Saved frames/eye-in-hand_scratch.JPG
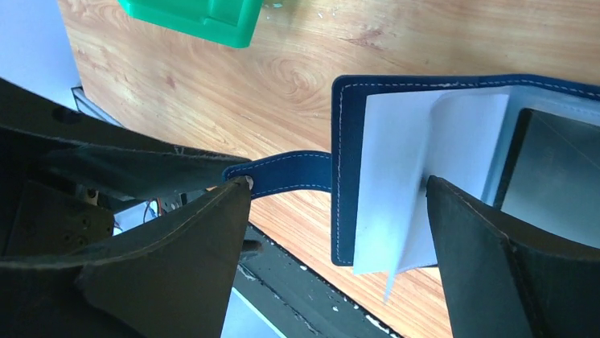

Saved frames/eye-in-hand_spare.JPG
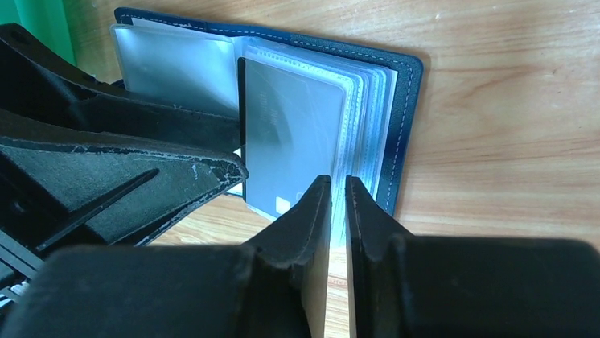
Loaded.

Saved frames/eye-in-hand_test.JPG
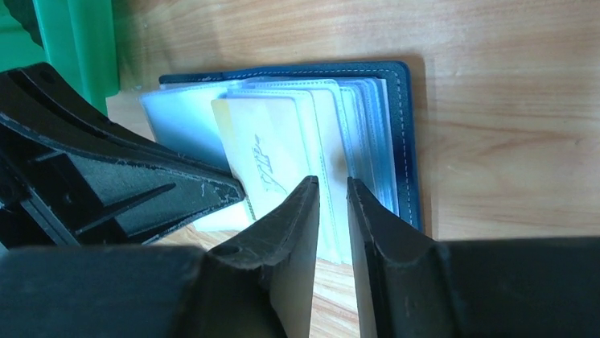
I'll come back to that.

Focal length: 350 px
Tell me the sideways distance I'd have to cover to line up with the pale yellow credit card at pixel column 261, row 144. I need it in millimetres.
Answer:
left: 31
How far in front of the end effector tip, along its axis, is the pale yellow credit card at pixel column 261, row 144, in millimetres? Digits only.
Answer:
26
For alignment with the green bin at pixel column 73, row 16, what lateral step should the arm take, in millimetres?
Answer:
left: 146
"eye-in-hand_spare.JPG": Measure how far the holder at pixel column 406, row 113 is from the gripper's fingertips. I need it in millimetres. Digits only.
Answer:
46
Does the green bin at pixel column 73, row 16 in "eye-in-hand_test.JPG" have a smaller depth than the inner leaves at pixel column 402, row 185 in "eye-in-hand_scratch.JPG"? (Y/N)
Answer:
N
